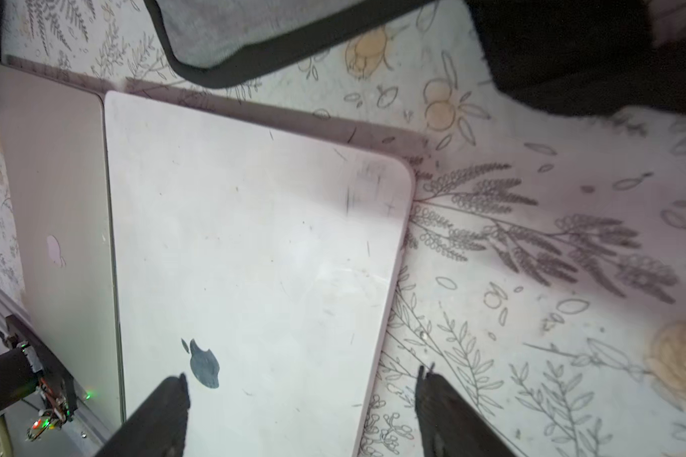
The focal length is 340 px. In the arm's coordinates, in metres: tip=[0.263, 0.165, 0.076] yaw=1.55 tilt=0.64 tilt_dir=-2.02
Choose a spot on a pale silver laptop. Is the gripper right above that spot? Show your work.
Pale silver laptop: at (50, 115)
Going straight down, the gripper lands at: (378, 312)
Gap right in the picture ≈ -0.286 m
Gap up in the picture ≈ 0.077 m
Picture right, in the arm's axes = (cos(yaw), sin(yaw)) = (cos(1.55), sin(1.55)) = (0.021, 1.000)
Picture up, in the arm's axes = (-sin(yaw), cos(yaw)) = (-1.000, 0.021)
Move = gap right × picture right + gap up × picture up = -0.286 × (0.021, 1.000) + 0.077 × (-1.000, 0.021) = (-0.083, -0.284) m
Goal = tip + move = (0.263, 0.165) + (-0.083, -0.284) = (0.180, -0.119) m
Length of the move = √((-0.083)² + (-0.284)²) = 0.296 m
Lined up (within 0.02 m)? 0.296 ≥ 0.02, so no
